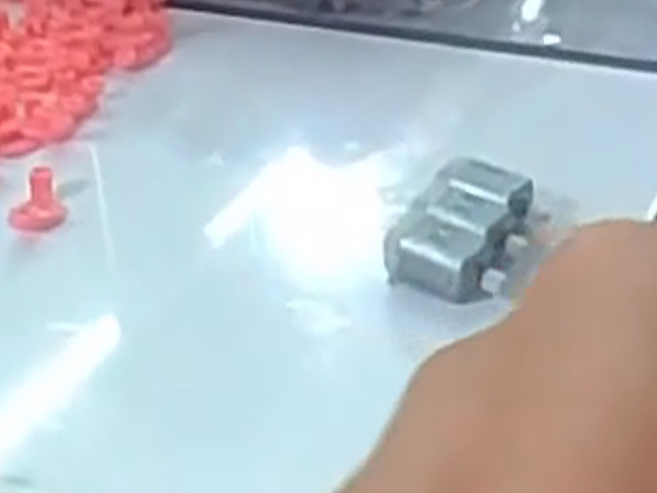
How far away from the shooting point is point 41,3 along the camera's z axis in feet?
1.964

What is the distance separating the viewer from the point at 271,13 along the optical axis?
0.609 m

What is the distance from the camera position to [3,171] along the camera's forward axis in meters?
0.469

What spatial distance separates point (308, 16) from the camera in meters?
0.613

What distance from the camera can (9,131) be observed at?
0.484 metres

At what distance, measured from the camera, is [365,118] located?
598 millimetres

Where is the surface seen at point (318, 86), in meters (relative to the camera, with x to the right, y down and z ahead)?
(-0.004, -0.066, 0.588)

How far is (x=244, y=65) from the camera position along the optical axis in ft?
1.936

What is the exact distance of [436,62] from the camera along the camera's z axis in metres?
0.573

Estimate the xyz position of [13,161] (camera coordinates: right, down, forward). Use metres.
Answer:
(-0.105, -0.029, 0.475)

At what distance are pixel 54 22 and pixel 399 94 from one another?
0.143m

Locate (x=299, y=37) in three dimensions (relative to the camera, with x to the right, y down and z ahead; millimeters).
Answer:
(-12, -87, 592)

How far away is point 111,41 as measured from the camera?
550mm
